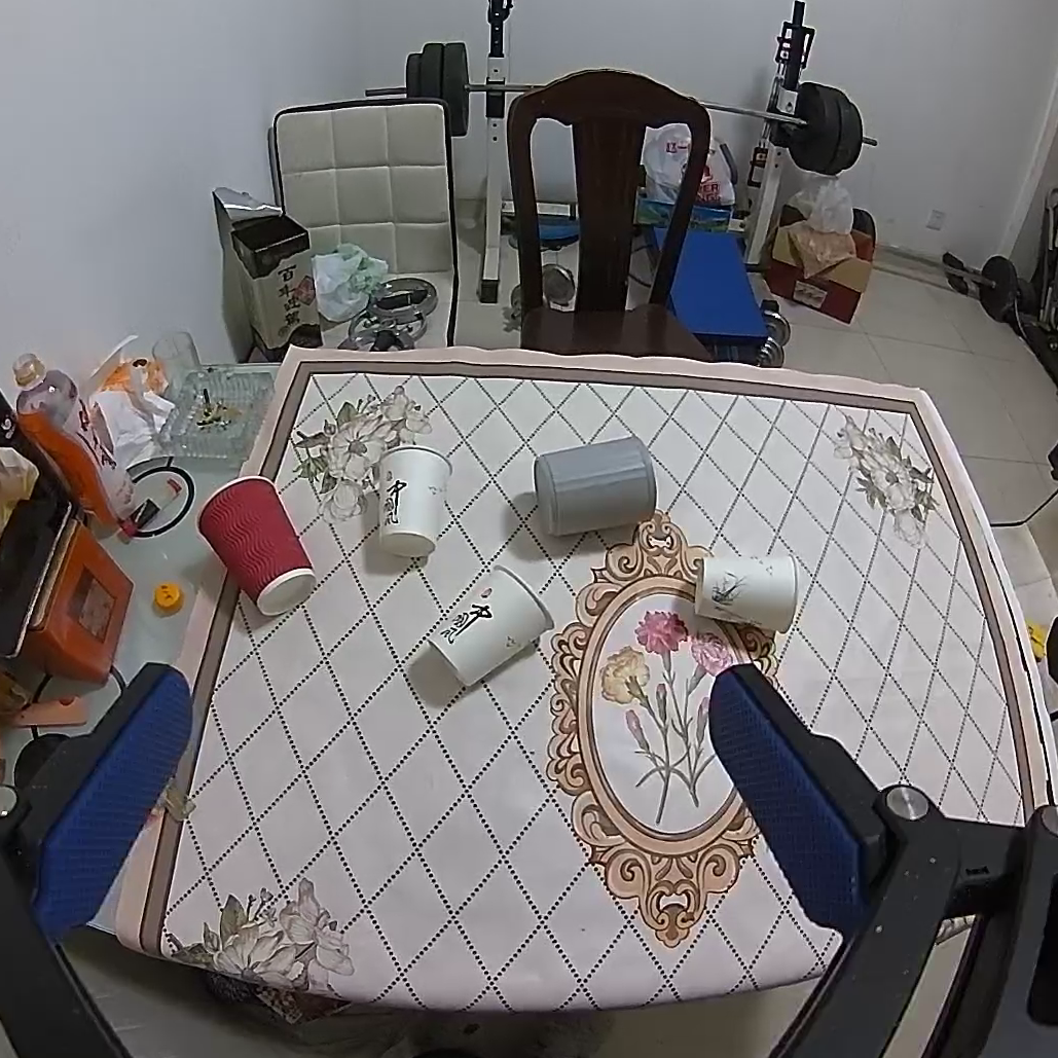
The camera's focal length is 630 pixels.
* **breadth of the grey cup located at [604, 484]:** 76 millimeters
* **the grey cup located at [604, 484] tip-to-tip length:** 108 millimeters
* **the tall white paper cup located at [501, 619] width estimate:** 61 millimeters
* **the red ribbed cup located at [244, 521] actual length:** 123 millimeters
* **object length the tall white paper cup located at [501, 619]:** 87 millimeters
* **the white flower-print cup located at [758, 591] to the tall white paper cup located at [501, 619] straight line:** 223 millimeters
